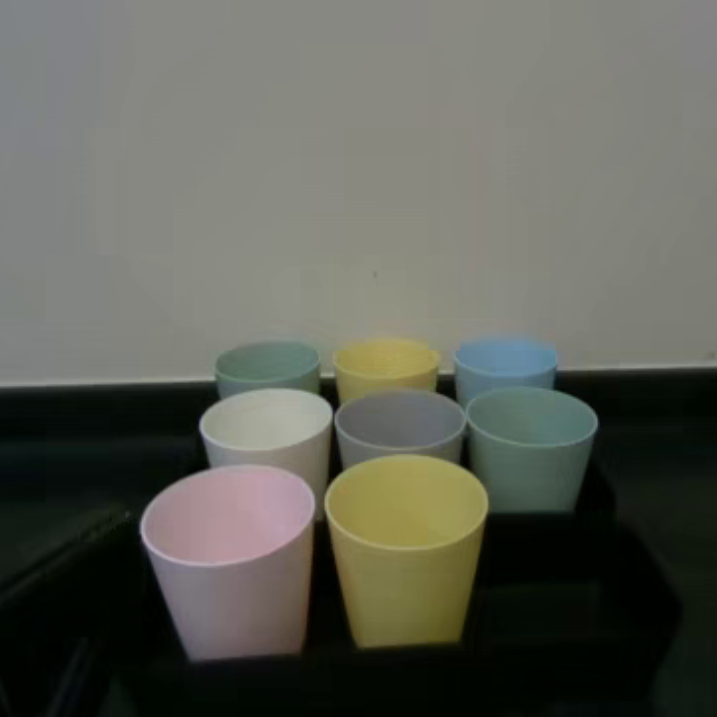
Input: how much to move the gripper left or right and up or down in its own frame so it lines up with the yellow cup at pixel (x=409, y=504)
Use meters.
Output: You'd move 0.016 meters left and 0.145 meters down.
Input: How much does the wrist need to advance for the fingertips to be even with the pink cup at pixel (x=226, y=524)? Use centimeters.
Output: It's 17.6 centimeters.
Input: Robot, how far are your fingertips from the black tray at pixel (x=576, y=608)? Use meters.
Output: About 0.292 meters.
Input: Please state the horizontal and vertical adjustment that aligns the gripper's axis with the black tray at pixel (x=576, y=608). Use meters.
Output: It's 0.077 meters right and 0.207 meters down in the gripper's frame.
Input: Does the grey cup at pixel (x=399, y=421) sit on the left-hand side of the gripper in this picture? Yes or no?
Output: Yes.
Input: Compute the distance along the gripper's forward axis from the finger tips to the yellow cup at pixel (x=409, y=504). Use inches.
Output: It's 7.8 inches.
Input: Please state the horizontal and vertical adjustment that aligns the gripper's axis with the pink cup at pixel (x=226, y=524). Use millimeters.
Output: The alignment correction needed for the pink cup at pixel (x=226, y=524) in the gripper's own frame is 107 millimeters left and 145 millimeters down.
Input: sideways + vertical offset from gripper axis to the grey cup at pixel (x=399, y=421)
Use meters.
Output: Aligning the claw with the grey cup at pixel (x=399, y=421) in the gripper's frame takes 0.028 meters left and 0.146 meters down.
